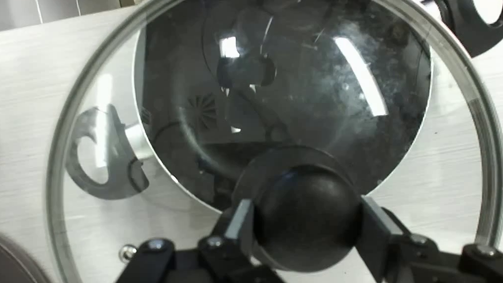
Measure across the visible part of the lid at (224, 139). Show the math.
Actual size ≈ 24.6 cm
Endpoints: (48, 171), (486, 92)
Size in the image = √((486 - 48)² + (171 - 92)²) = 445 px
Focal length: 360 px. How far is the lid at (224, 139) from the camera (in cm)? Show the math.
Distance from the camera = focal length × actual size / size in the image = 360 × 24.6 / 445 = 19.9 cm
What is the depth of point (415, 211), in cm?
42.2
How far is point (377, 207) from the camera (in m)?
0.155
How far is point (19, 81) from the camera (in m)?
0.409
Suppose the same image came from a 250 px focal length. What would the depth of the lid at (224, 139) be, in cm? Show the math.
Distance from the camera = focal length × actual size / size in the image = 250 × 24.6 / 445 = 13.8 cm
